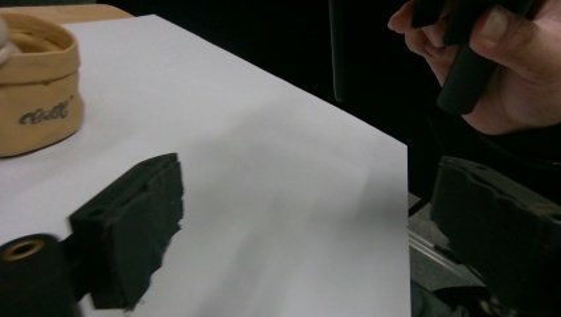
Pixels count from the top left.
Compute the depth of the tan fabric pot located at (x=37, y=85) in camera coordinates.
Roughly 19.1 cm

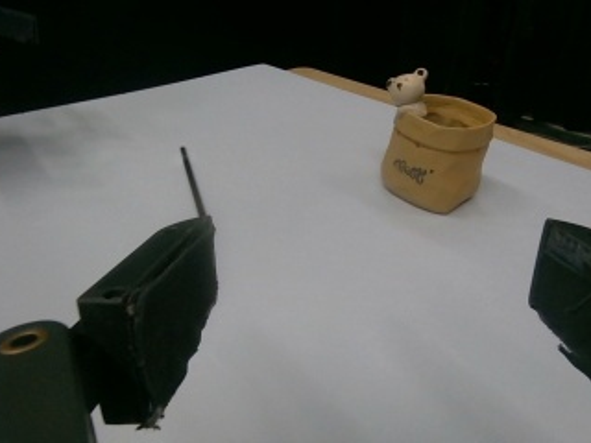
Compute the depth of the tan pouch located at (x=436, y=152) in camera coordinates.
Roughly 29.8 cm

